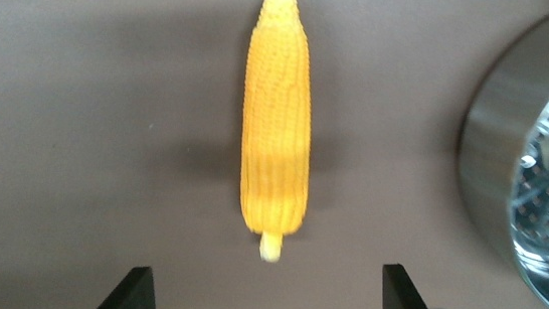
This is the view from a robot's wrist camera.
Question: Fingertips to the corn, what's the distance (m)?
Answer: 0.111

